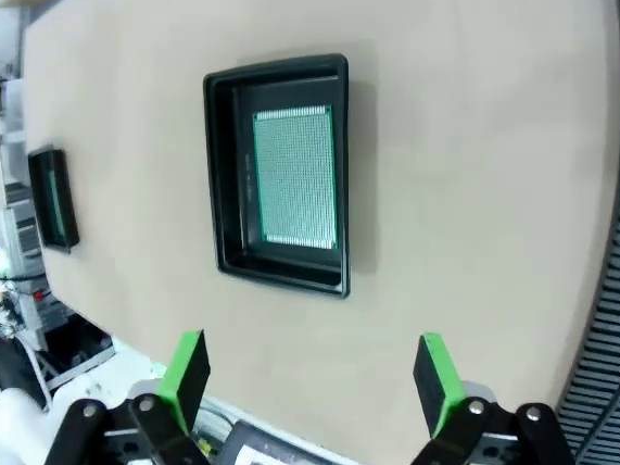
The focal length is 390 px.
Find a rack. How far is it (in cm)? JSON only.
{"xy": [616, 289], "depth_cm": 20.2}
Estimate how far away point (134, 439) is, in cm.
8.6
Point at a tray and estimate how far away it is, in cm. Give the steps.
Position in the image: (285, 265)
Opposite edges: (276, 61), (277, 285)
Size in the image = sqrt((277 - 276)**2 + (285 - 61)**2) = 224 px
True size ~ 18.7 cm
Distance = focal length * true size / size in the image = 390 * 18.7 / 224 = 32.6 cm
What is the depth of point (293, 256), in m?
0.36
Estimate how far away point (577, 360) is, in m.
0.24
